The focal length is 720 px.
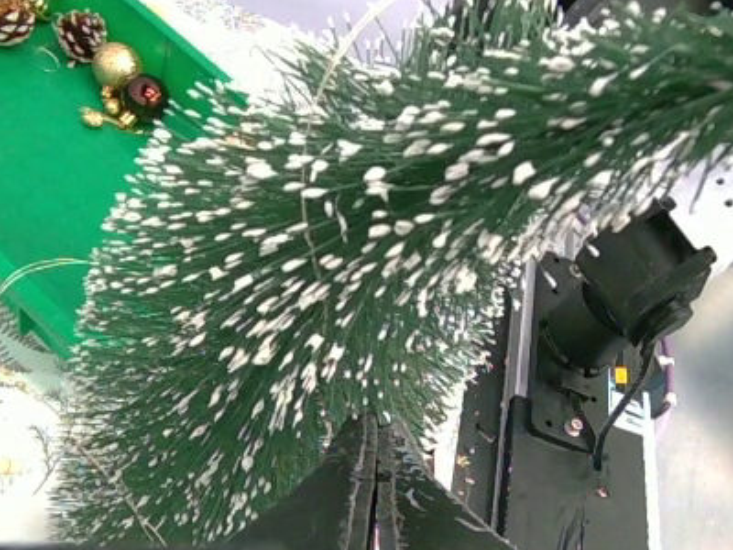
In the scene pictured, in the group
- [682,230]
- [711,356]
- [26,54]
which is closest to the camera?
[682,230]

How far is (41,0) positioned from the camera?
0.609 metres

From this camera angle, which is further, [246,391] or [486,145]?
[246,391]

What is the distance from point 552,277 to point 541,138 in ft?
1.776

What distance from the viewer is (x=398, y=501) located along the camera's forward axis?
0.311 ft

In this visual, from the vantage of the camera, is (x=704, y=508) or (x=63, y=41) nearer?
(x=704, y=508)

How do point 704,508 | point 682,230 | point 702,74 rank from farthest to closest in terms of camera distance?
point 704,508 → point 682,230 → point 702,74

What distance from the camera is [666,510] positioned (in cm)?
53.7

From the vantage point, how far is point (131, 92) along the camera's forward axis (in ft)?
1.881

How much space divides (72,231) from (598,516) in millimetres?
428

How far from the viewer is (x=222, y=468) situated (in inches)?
6.87

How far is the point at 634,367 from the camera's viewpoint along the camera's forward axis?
2.066ft

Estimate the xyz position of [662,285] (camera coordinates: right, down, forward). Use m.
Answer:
(0.202, 0.007, 0.483)

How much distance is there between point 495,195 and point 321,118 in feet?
0.114

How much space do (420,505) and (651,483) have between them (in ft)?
1.708

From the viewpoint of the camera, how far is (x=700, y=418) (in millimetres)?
613

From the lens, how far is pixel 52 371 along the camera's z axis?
17.30 inches

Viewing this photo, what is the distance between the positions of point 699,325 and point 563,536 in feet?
1.015

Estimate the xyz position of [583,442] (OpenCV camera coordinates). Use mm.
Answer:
(169, 130, 541)

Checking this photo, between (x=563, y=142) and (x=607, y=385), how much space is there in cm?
51.5

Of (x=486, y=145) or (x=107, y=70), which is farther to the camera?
(x=107, y=70)

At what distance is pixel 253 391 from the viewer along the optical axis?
164 millimetres

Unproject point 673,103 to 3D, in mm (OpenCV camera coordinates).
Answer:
(49, -27, 115)
